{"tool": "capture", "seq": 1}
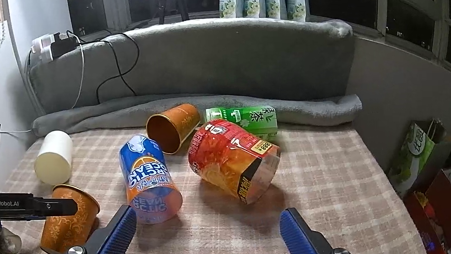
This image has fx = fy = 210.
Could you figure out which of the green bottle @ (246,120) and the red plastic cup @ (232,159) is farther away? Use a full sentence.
Of the green bottle @ (246,120) and the red plastic cup @ (232,159), the one with the larger depth is the green bottle.
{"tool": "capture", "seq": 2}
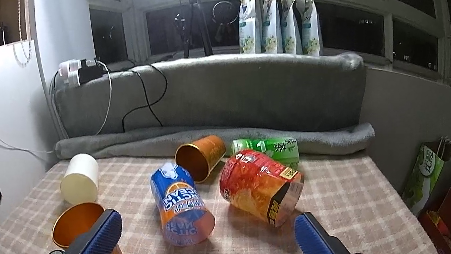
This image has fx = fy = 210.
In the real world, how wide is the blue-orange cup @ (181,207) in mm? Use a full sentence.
The real-world width of the blue-orange cup @ (181,207) is close to 56 mm.
